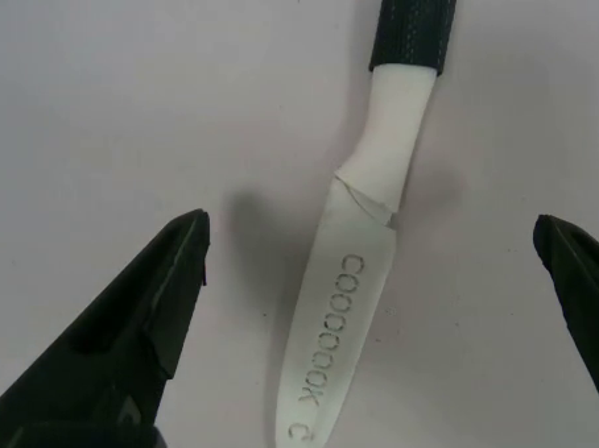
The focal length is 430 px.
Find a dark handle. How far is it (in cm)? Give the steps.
Position in the image: (416, 20)
Endpoints: (376, 32), (447, 37)
Size in pixels = sqrt((447 - 376)**2 + (37 - 32)**2) = 71 px
True size ~ 2.4 cm
Distance = focal length * true size / size in pixels = 430 * 2.4 / 71 = 14.5 cm
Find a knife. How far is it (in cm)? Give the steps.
Position in the image: (351, 256)
Endpoints: (321, 218), (395, 239)
Size in pixels = sqrt((395 - 321)**2 + (239 - 218)**2) = 77 px
True size ~ 2.9 cm
Distance = focal length * true size / size in pixels = 430 * 2.9 / 77 = 16.2 cm
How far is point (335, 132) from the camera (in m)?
0.170
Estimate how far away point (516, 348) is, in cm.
16.6
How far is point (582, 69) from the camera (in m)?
0.143
